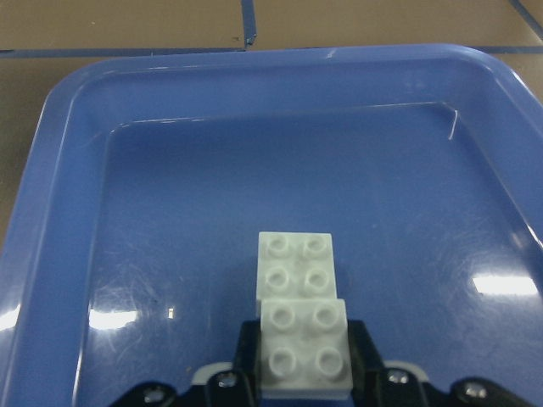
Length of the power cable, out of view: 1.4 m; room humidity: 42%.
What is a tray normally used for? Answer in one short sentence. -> A tray is normally used for holding or carrying things.
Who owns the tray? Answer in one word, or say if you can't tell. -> Unknown
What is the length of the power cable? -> The power cable is 1.4 m long.
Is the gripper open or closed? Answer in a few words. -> Closed on a block
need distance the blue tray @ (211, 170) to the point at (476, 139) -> ~0.161m
